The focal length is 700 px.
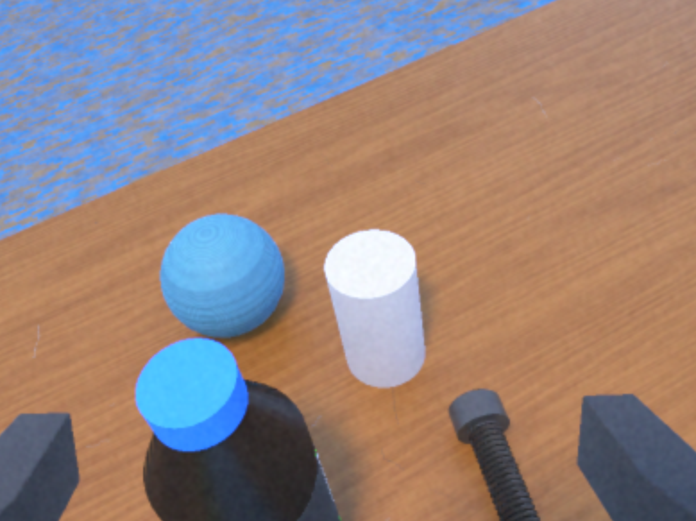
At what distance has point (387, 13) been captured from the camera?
7.975 ft

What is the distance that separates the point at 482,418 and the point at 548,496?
0.141 ft

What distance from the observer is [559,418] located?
0.34 metres

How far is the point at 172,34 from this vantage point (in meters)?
2.56

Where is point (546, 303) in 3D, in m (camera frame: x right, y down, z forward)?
(0.105, 0.023, 0.380)

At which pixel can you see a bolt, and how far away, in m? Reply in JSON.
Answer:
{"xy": [512, 502], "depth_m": 0.293}

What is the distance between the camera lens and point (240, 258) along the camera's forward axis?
35.1cm

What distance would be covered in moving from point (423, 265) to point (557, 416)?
4.53 inches

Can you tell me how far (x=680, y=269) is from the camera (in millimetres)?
383

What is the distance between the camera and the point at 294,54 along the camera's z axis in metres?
2.34

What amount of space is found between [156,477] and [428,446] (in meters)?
0.15

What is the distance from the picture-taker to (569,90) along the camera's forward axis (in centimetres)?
50.0

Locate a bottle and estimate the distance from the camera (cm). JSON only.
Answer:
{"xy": [237, 471], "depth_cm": 20.8}

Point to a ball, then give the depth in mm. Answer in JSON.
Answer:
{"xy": [222, 276], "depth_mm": 347}

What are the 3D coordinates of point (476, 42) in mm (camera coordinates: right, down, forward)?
(102, -173, 559)

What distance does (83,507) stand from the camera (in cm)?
33.6

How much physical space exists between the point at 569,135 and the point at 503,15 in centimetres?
201.2

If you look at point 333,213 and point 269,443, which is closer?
point 269,443

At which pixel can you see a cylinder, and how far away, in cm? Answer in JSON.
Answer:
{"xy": [378, 307], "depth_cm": 31.1}
